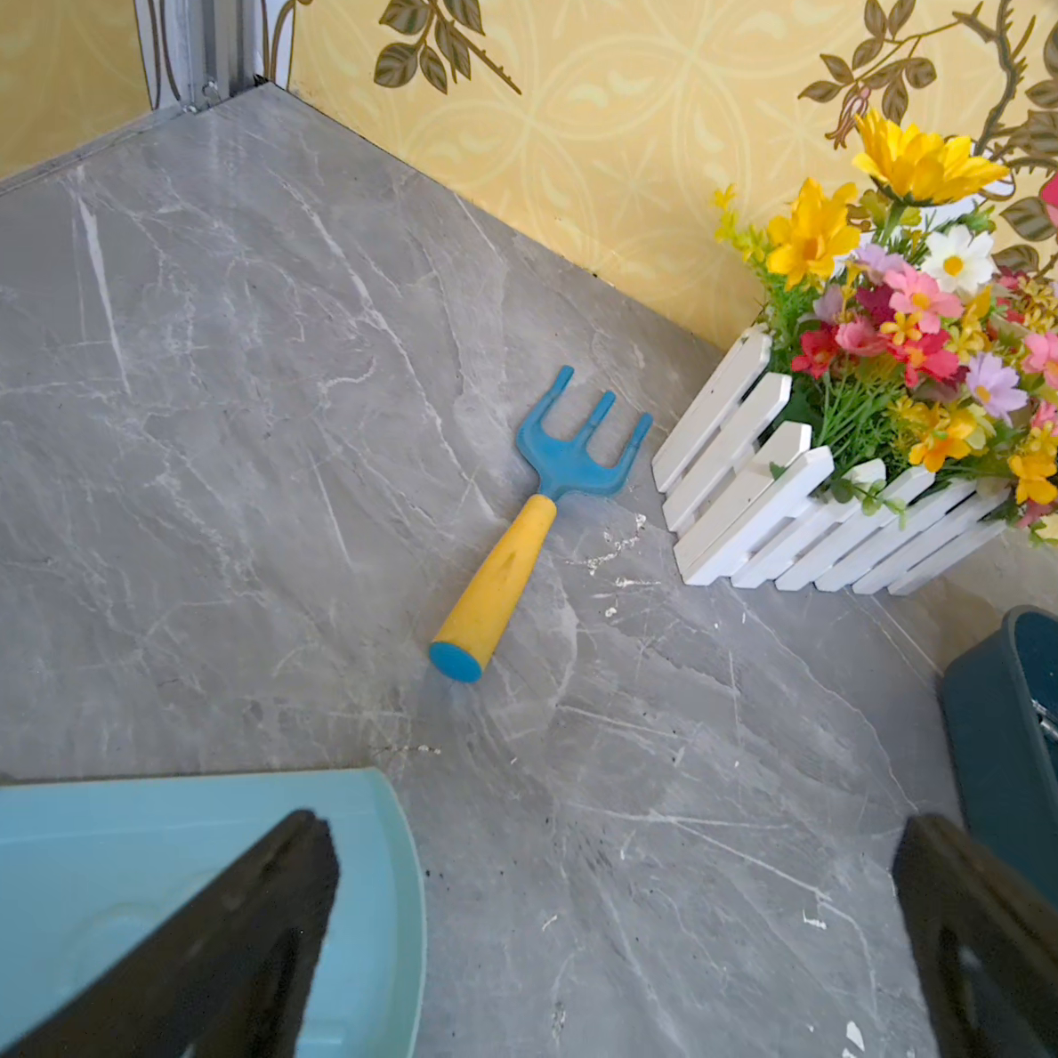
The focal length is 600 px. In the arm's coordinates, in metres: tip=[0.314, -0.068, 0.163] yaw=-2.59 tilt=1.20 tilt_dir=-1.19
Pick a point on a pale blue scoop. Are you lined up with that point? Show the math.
Pale blue scoop: at (26, 916)
Going straight down, the gripper lands at: (427, 945)
Offset right in the image ~ -0.112 m
Offset up in the image ~ 0.003 m
Image right, in the arm's axes = (cos(yaw), sin(yaw)) = (cos(-2.59), sin(-2.59)) = (-0.852, -0.524)
Image up, in the arm's axes = (-sin(yaw), cos(yaw)) = (0.524, -0.852)
Move = offset right * image right + offset up * image up = -0.112 * (-0.852, -0.524) + 0.003 * (0.524, -0.852) = (0.097, 0.056) m
Goal = tip + move = (0.314, -0.068) + (0.097, 0.056) = (0.411, -0.012) m
Length of the move = sqrt(0.097**2 + 0.056**2) = 0.112 m
Lined up (within 0.02 m)? 0.112 >= 0.02, so no
